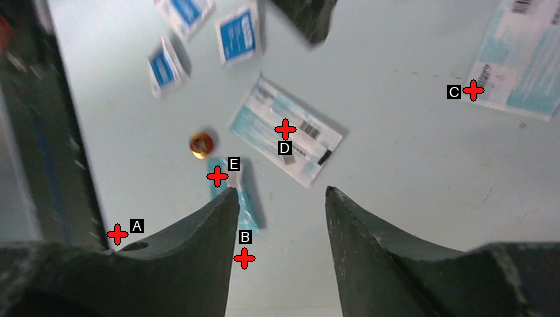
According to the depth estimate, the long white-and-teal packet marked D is 26.9 centimeters from the camera.
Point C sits 21.4 centimeters from the camera.
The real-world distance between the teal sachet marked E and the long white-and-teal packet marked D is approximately 8.9 centimeters.
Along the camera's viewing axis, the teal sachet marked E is 29.8 centimeters out.
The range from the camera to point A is 36.6 centimeters.
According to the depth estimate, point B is 30.6 centimeters from the camera.
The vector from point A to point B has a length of 18.4 centimeters.
